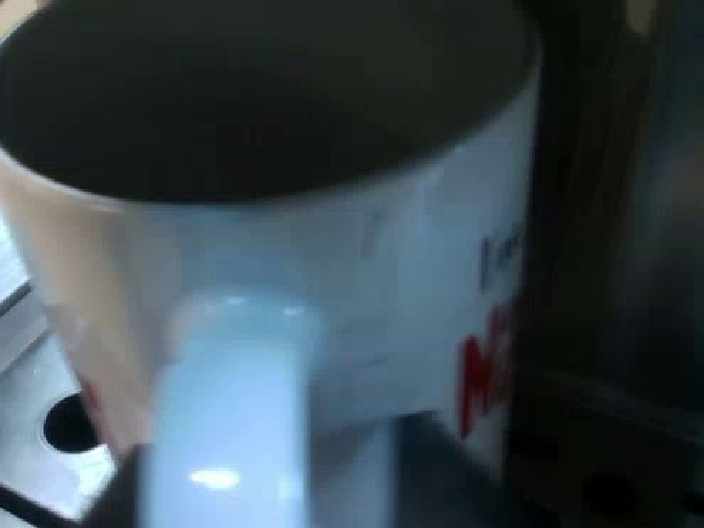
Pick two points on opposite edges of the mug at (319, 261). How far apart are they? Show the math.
Actual span ≈ 6.9 cm
Endpoints: (70, 359), (528, 180)
Apparent span = √((528 − 70)² + (359 − 180)²) = 492 px
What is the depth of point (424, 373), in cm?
12.0
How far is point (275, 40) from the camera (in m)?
0.158
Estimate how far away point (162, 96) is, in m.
0.159
